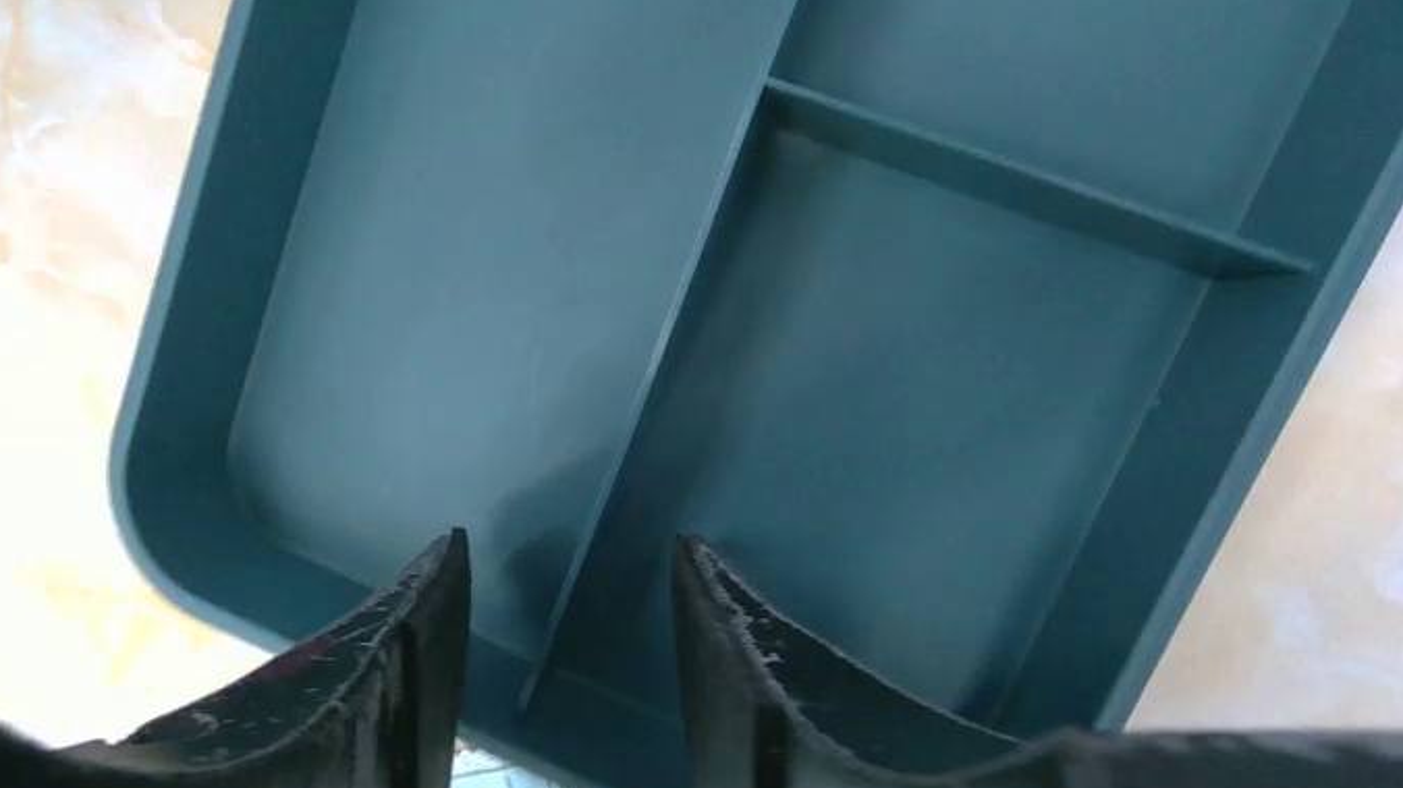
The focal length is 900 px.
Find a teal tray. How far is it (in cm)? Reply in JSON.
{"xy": [810, 243], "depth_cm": 14.8}
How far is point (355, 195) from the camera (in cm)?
16.1
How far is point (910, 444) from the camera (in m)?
0.15
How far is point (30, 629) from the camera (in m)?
0.18
